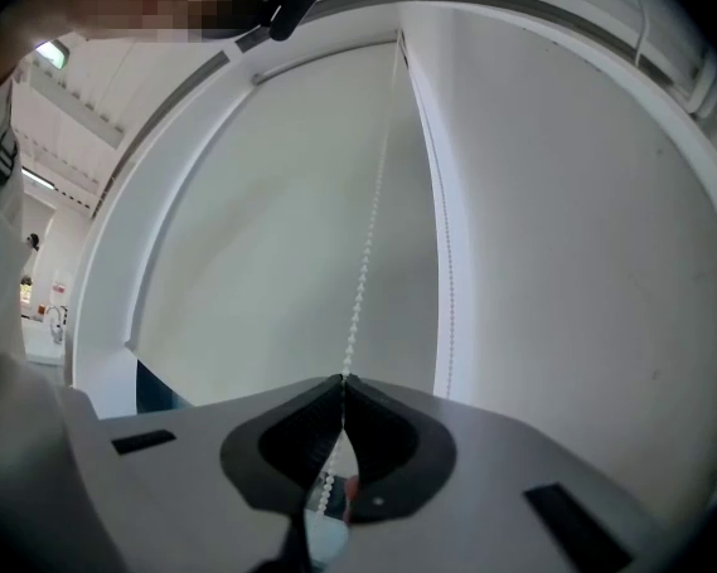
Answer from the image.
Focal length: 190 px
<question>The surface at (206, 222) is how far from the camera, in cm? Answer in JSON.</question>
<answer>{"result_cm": 34.9}</answer>
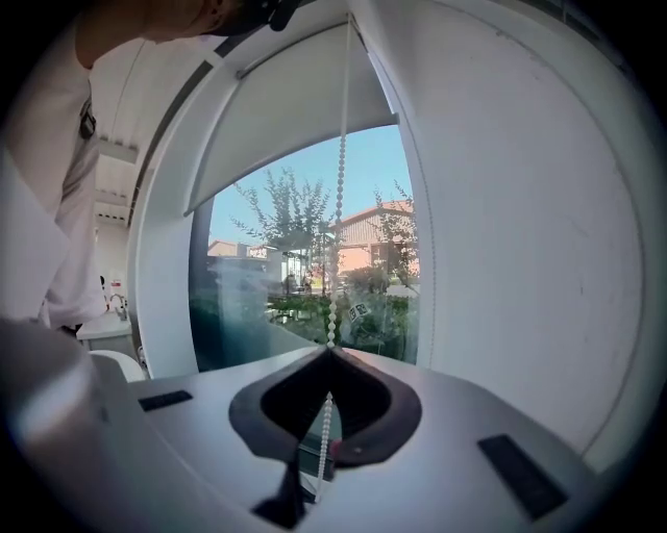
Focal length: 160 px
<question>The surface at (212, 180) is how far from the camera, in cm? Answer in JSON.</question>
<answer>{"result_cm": 40.2}</answer>
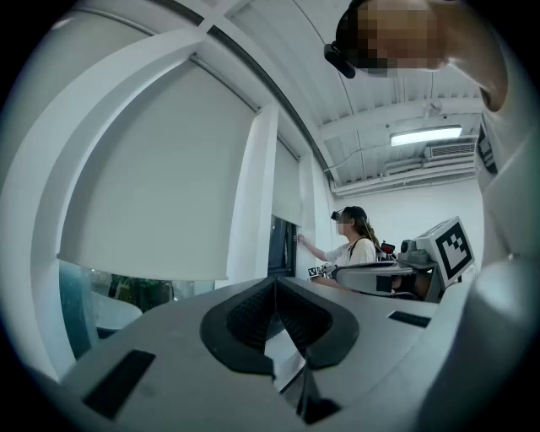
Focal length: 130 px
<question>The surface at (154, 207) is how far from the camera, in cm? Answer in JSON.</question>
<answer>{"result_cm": 40.8}</answer>
